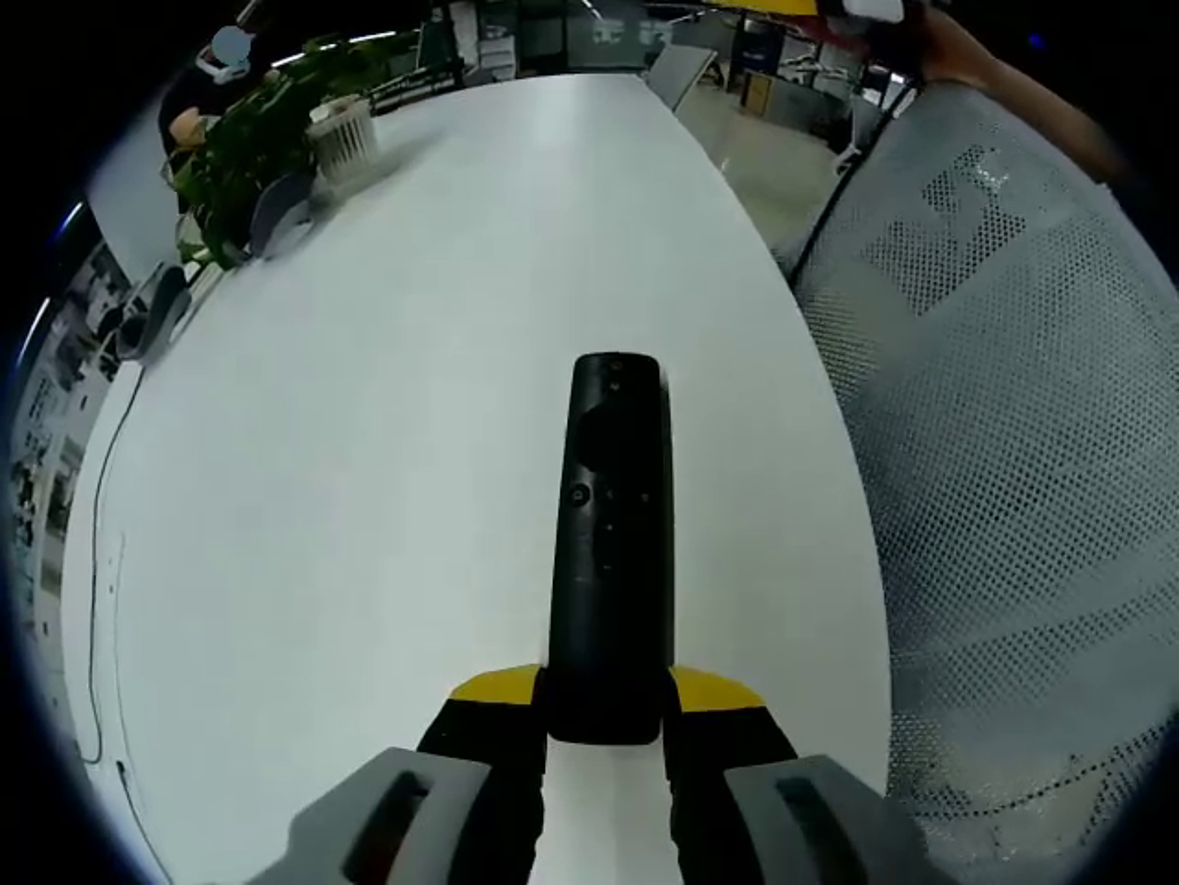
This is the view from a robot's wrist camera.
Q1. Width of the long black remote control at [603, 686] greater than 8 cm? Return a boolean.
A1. False

